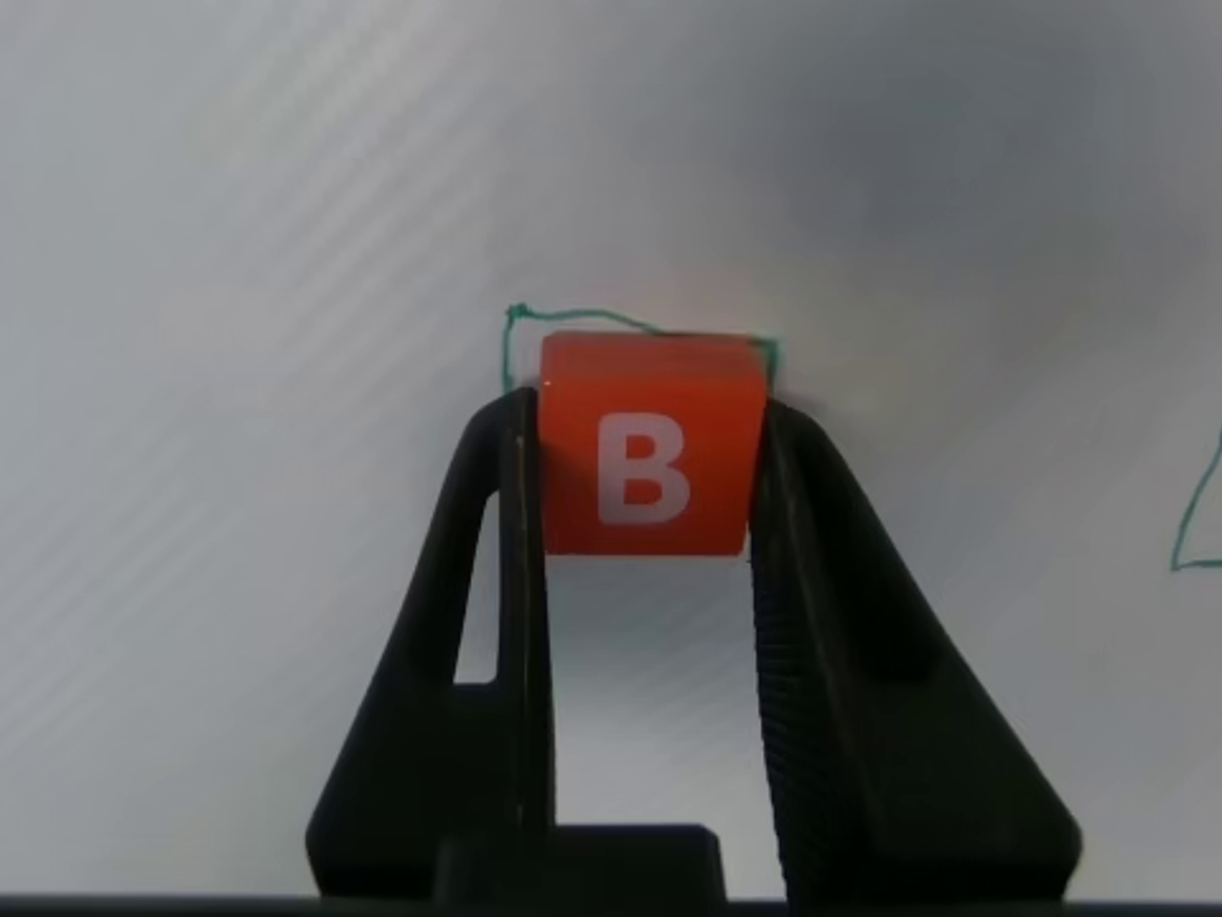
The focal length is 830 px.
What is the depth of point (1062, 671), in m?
0.146
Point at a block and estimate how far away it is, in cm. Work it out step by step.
Pixel: (653, 396)
Edges: (540, 444), (757, 444)
Apparent span = 757 - 540 = 217 px
Physical span ≈ 2.9 cm
Depth = focal length × physical span / apparent span = 830 × 2.9 / 217 = 11.1 cm
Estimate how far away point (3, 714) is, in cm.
16.6
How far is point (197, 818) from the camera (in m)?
0.179
